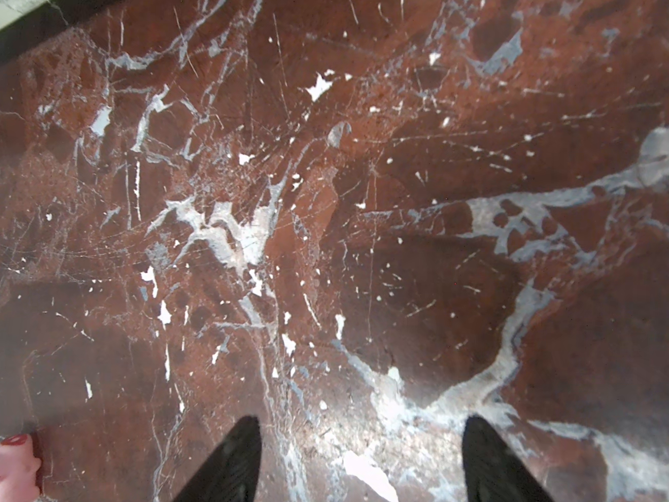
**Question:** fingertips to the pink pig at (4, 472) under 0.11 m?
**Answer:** no

